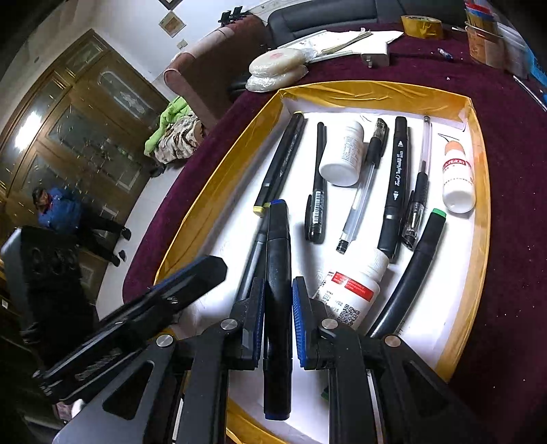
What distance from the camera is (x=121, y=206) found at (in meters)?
2.281

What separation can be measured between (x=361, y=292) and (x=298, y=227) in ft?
0.280

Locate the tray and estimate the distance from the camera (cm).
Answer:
[376,91], 16.1 cm

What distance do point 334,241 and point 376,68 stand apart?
298 millimetres

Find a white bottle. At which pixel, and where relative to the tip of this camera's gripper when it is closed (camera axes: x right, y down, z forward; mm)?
[342,154], offset (50, -95, 17)

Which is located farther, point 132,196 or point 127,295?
point 132,196

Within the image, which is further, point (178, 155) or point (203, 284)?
point (178, 155)

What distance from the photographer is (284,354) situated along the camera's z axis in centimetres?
9.0

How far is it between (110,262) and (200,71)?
2516 mm

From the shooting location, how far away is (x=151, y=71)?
187.0 centimetres

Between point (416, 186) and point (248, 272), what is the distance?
0.144 m

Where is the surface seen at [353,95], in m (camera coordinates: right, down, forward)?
(0.085, -0.148, 0.181)

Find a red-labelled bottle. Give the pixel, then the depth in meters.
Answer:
[352,290], 0.100 meters

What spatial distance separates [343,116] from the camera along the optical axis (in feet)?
0.669

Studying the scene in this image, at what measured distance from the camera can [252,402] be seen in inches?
4.80

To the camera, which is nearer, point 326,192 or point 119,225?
point 326,192

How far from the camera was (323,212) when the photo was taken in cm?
16.7

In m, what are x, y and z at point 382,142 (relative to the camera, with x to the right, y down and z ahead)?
(0.098, -0.081, 0.162)

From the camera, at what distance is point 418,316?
0.334 ft

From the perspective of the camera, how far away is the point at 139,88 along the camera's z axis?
1930 mm

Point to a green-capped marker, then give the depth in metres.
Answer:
(421,260), 0.106 metres
